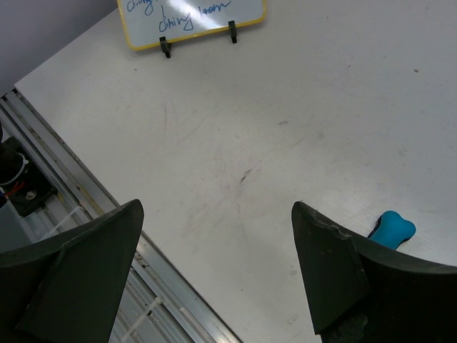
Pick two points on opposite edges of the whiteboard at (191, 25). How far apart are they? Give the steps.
Actual span ≈ 27.1 cm
Endpoints: (123, 25), (249, 25)
Span in pixels = 249 - 123 = 126 px
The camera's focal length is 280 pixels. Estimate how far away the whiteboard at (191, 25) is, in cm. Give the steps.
Distance = focal length × actual span / span in pixels = 280 × 27.1 / 126 = 60.2 cm
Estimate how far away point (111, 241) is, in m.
0.11
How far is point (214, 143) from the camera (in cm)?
46.6
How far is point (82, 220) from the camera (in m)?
0.45
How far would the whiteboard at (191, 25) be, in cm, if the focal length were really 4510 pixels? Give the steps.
Distance = focal length × actual span / span in pixels = 4510 × 27.1 / 126 = 970.0 cm
